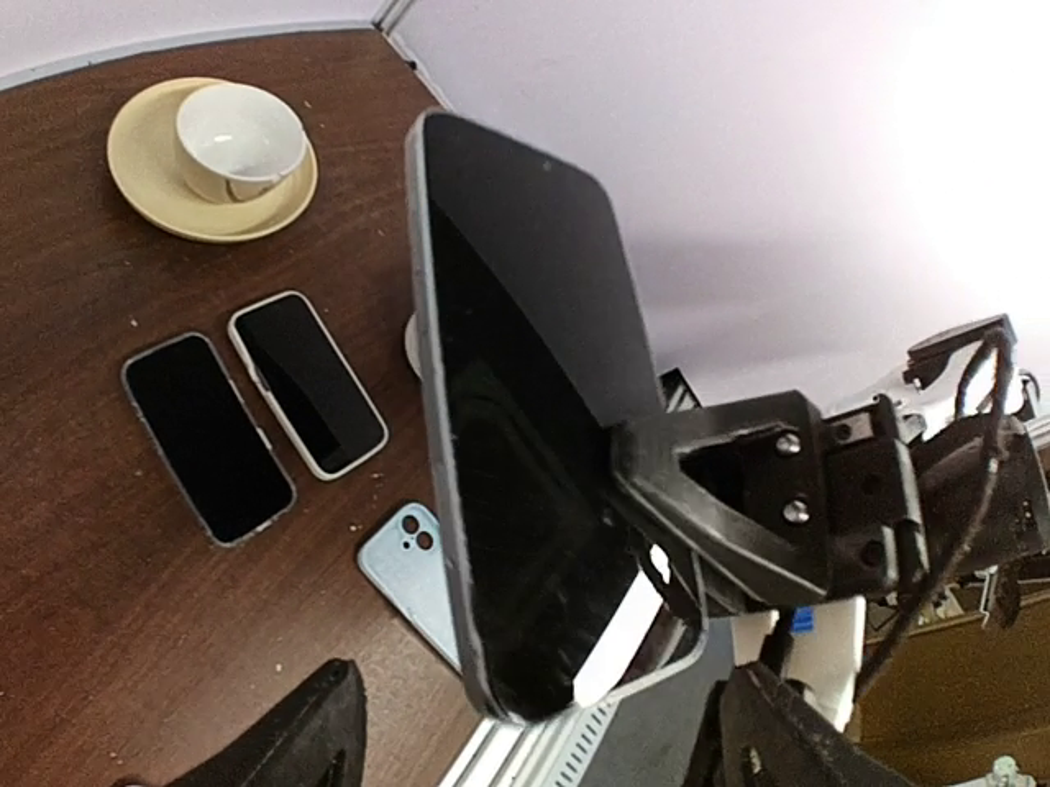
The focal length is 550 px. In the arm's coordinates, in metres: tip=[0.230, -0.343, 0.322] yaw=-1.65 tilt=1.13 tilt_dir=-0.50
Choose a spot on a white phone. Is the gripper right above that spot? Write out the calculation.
White phone: at (402, 561)
Spot straight below the gripper: (538, 696)
Offset right in the image: about 0.116 m, ignoring height (the point only appears left of the landing spot because of the viewpoint)
Offset up in the image: about 0.109 m
Image right, in the arm's axes = (cos(yaw), sin(yaw)) = (cos(-1.65), sin(-1.65)) = (-0.079, -0.997)
Image up, in the arm's axes = (-sin(yaw), cos(yaw)) = (0.997, -0.079)
Move = offset right * image right + offset up * image up = 0.116 * (-0.079, -0.997) + 0.109 * (0.997, -0.079) = (0.100, -0.124) m
New position = tip + move = (0.230, -0.343) + (0.100, -0.124) = (0.330, -0.467) m
Length of the move = sqrt(0.100^2 + (-0.124)^2) = 0.159 m
Lined up (within 0.02 m)? 0.159 >= 0.02, so no
